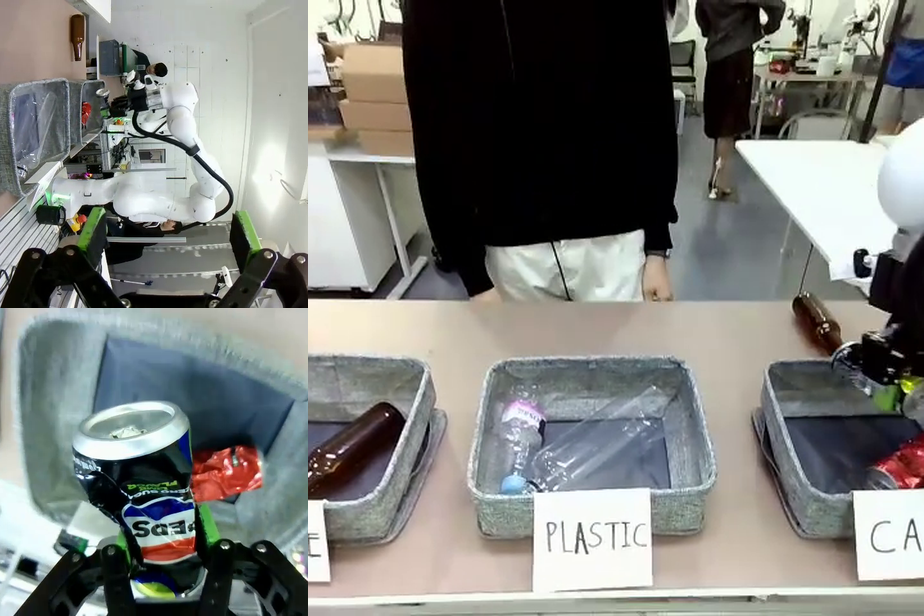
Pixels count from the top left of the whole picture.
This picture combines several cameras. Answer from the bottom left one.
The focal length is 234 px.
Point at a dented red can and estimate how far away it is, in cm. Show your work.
Location: (225, 473)
Edges: (222, 449), (229, 497)
Size in the image = sqrt((229 - 222)^2 + (497 - 449)^2) = 49 px
Physical size: about 5.0 cm
Distance = focal length * physical size / size in the image = 234 * 5.0 / 49 = 23.9 cm
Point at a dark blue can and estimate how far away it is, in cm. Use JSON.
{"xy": [142, 494], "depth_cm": 9.8}
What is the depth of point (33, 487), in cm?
22.3
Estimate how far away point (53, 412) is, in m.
0.219
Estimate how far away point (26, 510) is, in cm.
58.0
